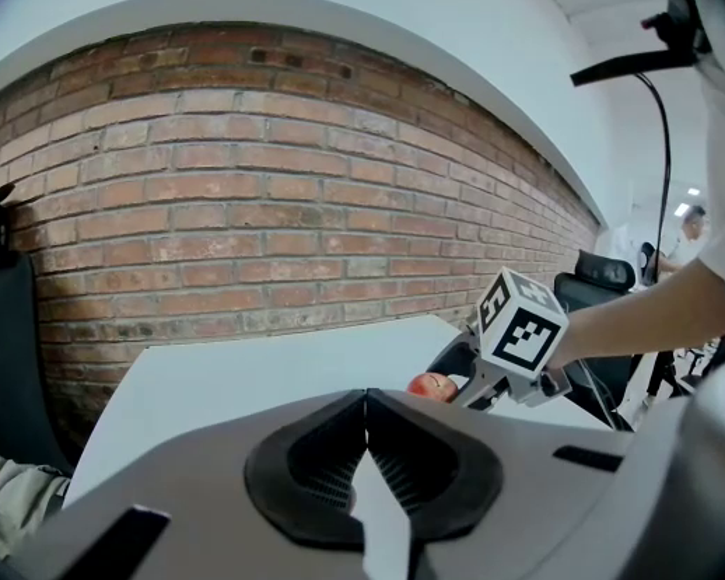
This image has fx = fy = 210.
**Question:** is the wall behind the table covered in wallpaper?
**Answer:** No, it's bare brick

**Question:** depth of the point at column 213, row 244
**Answer:** 37.5 centimeters.

**Question:** Which of these two is further from the camera: the point at column 287, row 283, the apple seen at column 428, row 385?
**Answer:** The point at column 287, row 283.

**Question:** Order the point at column 503, row 272 and the point at column 550, row 276 by distance to the camera: which is closest?
**Answer:** The point at column 503, row 272.

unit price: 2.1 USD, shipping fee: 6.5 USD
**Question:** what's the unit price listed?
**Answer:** 2.1 USD

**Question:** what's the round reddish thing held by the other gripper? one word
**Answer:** Apple

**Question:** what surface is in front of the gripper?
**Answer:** It's a plain white tabletop set against a wall.

